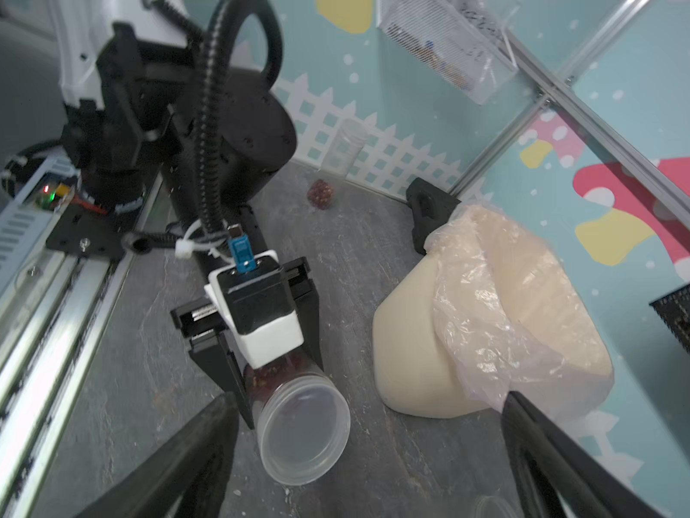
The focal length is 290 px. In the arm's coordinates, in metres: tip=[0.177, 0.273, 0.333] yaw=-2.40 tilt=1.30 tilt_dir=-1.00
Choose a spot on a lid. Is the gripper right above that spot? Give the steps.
Lid: pixel (304, 433)
Spot straight below the gripper: (274, 475)
Error right in the picture ≈ 0.010 m
Error up in the picture ≈ 0.019 m
Picture right, in the arm's axes = (cos(yaw), sin(yaw)) = (cos(-2.40), sin(-2.40)) = (-0.737, -0.675)
Picture up, in the arm's axes = (-sin(yaw), cos(yaw)) = (0.675, -0.737)
Move = error right * picture right + error up * picture up = 0.010 * (-0.737, -0.675) + 0.019 * (0.675, -0.737) = (0.005, -0.021) m
Goal = tip + move = (0.177, 0.273) + (0.005, -0.021) = (0.182, 0.252) m
Distance to move = sqrt(0.005^2 + (-0.021)^2) = 0.022 m
Lined up (within 0.02 m)? 0.022 >= 0.02, so no
